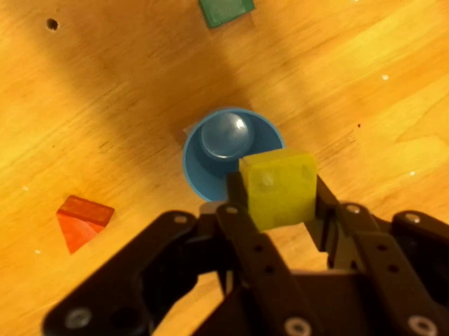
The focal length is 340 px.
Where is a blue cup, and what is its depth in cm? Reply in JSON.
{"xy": [234, 133], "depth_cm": 33.7}
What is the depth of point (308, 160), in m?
0.145
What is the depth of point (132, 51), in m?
0.330
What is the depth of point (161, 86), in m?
0.341
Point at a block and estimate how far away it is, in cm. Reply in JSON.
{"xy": [278, 171], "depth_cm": 14.2}
